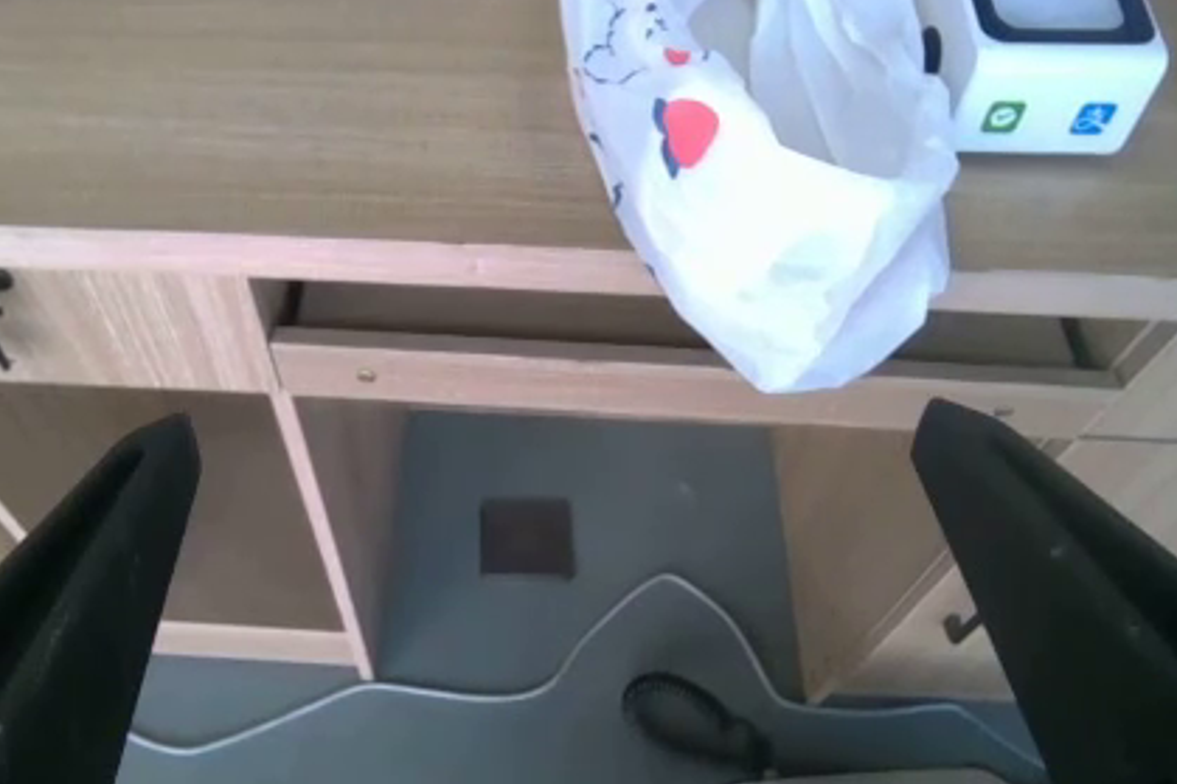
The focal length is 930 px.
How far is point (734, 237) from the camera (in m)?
0.348
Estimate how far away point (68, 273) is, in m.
0.496
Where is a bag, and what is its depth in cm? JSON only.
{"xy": [776, 184], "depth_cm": 33.1}
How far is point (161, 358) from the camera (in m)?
0.554
